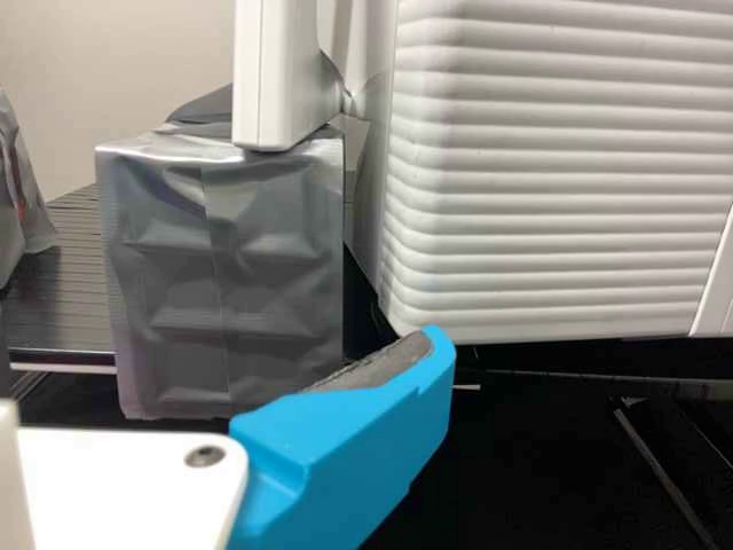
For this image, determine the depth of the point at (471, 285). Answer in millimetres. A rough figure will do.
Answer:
195 mm
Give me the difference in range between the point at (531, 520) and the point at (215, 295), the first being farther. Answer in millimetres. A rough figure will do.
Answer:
272 mm
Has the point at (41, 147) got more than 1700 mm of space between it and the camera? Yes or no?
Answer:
No
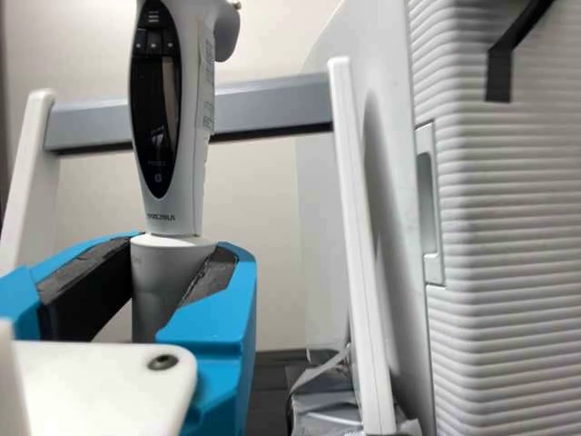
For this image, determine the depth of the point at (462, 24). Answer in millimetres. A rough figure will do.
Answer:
251 mm
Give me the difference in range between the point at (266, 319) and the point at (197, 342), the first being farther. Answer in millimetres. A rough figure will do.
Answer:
848 mm
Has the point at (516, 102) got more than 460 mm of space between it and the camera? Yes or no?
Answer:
No
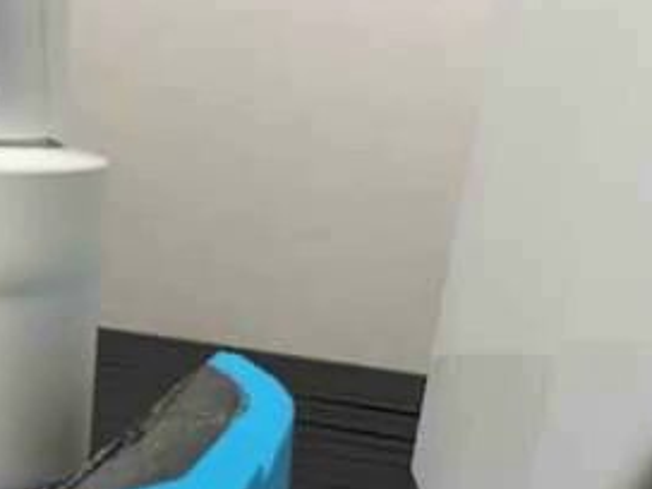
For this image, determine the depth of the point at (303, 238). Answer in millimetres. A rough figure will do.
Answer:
827 mm
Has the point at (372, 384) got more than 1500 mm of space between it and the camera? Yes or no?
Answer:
No
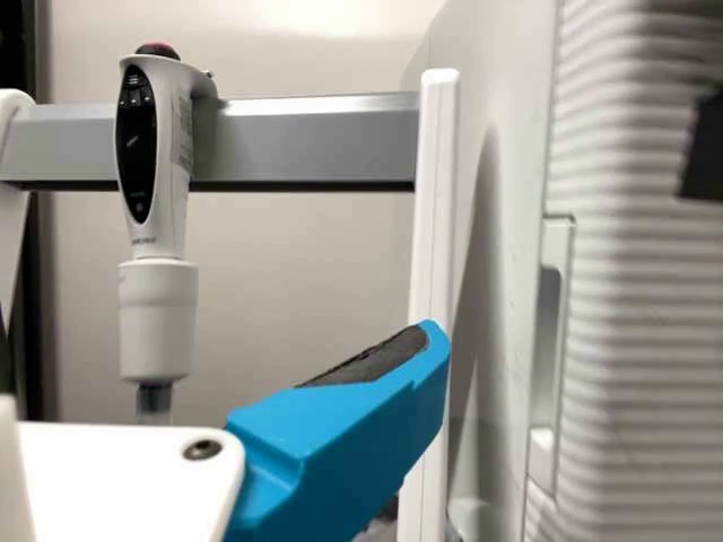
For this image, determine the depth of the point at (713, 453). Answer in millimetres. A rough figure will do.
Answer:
175 mm
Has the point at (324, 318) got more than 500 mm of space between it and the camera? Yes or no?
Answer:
Yes
